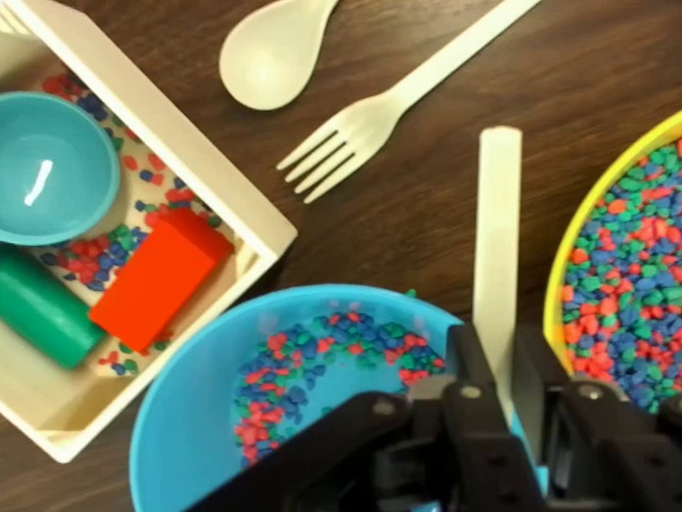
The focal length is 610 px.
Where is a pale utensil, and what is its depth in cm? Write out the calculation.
Location: (268, 55)
Edges: (230, 31), (315, 61)
Span in pixels = √((315 − 230)² + (61 − 31)²) = 90 px
Physical span ≈ 3.8 cm
Depth = focal length × physical span ÷ span in pixels = 610 × 3.8 ÷ 90 = 25.8 cm
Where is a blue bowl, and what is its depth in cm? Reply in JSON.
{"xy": [183, 451], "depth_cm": 27.8}
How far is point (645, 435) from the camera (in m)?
0.105
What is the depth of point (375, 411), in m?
0.118
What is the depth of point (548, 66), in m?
0.275
